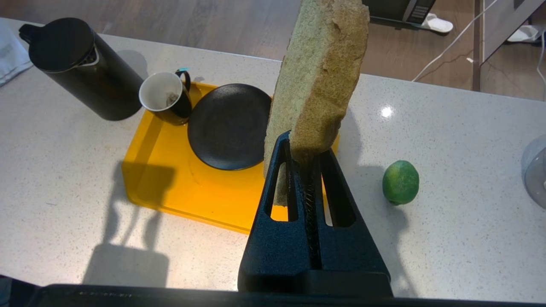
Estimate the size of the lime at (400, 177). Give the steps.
Physical span ≈ 8.3 cm
Opposite edges: (400, 160), (400, 204)
Apparent span = 204 - 160 = 44 px
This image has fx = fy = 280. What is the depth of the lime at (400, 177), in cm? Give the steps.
Depth = focal length · physical span / apparent span = 280 · 8.3 / 44 = 52.8 cm
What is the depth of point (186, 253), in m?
0.539
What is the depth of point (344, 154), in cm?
59.5
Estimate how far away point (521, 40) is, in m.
1.651
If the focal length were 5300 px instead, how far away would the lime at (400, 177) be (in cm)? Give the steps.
Depth = focal length · physical span / apparent span = 5300 · 8.3 / 44 = 999.8 cm
